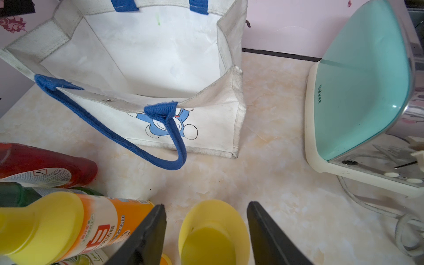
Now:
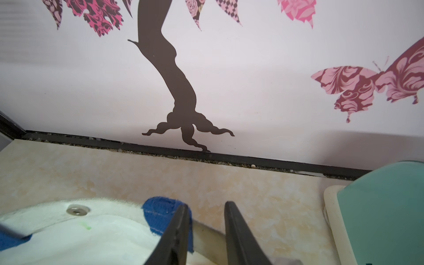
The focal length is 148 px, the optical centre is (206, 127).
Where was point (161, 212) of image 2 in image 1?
moved
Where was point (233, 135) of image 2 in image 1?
[249, 26]
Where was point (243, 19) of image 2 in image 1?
out of view
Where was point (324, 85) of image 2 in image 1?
out of view
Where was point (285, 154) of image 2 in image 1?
[292, 48]
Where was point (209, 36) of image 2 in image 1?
out of view
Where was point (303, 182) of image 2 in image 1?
[298, 63]
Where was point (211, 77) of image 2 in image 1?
out of view
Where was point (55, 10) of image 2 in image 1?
out of view
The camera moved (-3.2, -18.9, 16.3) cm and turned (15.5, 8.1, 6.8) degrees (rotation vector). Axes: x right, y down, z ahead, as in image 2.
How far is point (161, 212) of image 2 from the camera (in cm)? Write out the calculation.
In image 1: it moved, so can't triangulate
Depth ~ 11.1 cm
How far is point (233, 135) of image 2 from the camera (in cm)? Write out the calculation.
In image 1: (249, 26)
Lens distortion: small, but non-square pixels can throw off triangulation
Depth ~ 38.9 cm
